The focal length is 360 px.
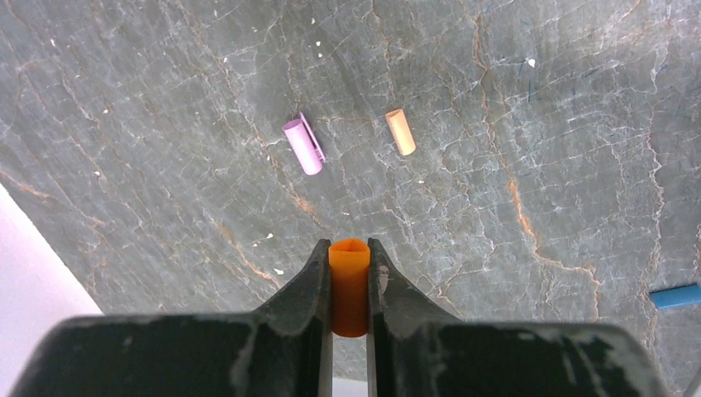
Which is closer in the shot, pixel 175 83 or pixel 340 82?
pixel 340 82

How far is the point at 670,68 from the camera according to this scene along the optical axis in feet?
0.639

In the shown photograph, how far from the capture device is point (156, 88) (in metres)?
0.281

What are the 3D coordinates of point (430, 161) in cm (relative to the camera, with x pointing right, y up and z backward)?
(5.4, 2.8, -26.0)

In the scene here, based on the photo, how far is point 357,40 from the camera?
0.226m

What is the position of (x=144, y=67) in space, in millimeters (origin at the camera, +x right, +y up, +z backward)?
(-163, 102, -273)

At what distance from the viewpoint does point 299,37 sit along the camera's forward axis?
23.4cm

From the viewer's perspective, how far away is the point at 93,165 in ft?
1.138

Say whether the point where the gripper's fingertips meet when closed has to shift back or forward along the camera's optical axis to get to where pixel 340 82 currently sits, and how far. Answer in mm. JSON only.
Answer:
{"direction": "forward", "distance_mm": 94}

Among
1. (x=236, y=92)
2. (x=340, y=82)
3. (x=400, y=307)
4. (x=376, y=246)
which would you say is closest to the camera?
(x=400, y=307)

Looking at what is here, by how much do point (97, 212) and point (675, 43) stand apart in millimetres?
503

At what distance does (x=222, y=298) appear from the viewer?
0.420 meters

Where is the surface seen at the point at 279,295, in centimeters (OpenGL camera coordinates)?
(-1.9, -2.4, -8.9)

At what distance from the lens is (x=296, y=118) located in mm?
267

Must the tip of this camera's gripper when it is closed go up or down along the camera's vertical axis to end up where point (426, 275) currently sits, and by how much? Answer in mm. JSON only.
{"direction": "down", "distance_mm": 49}

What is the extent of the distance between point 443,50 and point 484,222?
0.433ft

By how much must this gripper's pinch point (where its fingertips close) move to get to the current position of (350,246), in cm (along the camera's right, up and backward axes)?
(0.0, 0.2, 2.1)

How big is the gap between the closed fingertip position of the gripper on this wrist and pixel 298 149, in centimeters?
12.6

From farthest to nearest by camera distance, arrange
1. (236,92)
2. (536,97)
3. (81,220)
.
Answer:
(81,220)
(236,92)
(536,97)

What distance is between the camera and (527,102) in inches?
8.75

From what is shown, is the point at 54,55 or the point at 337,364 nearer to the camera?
the point at 54,55

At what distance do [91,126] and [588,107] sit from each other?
395 millimetres

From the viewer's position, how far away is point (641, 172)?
9.00 inches

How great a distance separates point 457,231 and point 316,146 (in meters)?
0.131

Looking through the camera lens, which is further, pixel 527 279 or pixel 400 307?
pixel 527 279

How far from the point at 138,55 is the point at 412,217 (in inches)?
9.67

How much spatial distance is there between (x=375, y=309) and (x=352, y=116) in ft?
0.634
